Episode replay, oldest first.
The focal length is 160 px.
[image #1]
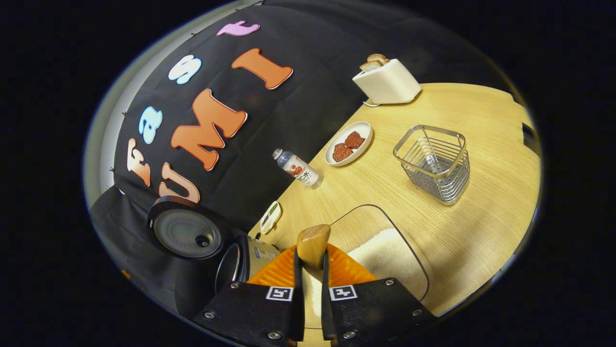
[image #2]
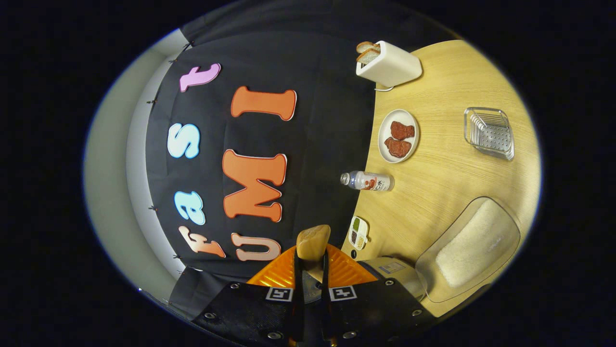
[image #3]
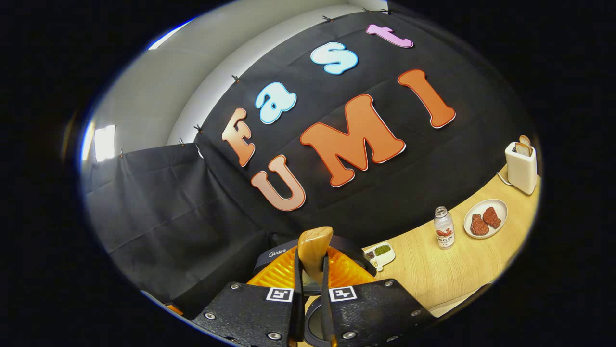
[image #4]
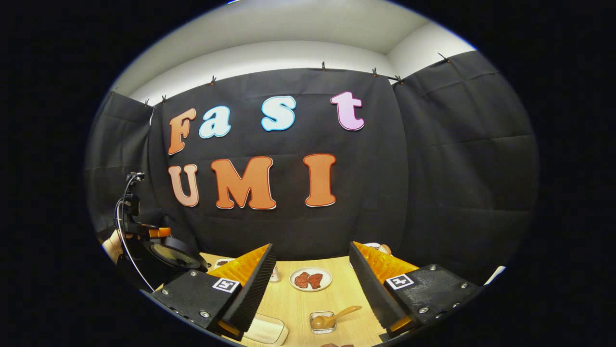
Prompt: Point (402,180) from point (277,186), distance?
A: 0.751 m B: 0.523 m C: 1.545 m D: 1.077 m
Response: A

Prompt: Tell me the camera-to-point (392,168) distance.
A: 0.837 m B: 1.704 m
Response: A

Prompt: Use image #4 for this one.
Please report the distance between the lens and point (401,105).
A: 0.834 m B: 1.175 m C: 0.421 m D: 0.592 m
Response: A

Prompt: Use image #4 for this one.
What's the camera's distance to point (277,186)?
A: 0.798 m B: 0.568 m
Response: A

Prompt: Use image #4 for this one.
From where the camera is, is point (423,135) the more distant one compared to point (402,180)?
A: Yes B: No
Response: B

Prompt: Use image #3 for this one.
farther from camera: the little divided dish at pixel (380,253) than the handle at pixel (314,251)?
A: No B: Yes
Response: B

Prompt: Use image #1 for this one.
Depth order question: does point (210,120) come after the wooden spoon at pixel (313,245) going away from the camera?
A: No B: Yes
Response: B

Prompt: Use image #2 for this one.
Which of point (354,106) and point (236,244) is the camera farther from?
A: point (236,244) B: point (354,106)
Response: A

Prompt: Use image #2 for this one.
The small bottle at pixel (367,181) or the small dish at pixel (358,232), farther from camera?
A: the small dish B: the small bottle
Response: A

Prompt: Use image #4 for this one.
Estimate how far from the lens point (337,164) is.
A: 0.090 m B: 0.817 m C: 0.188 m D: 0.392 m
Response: B

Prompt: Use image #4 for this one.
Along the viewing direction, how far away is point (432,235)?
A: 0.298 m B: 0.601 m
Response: B

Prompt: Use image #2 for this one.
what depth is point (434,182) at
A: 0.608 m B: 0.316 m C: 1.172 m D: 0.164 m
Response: B

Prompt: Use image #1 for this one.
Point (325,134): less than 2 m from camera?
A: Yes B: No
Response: A

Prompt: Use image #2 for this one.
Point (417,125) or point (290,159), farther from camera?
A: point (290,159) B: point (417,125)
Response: A

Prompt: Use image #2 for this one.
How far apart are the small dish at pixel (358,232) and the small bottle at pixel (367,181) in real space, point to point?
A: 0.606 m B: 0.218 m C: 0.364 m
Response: C

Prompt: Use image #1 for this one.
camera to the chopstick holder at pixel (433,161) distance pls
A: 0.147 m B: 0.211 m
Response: B

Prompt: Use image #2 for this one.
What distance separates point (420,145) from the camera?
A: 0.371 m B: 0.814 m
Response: A

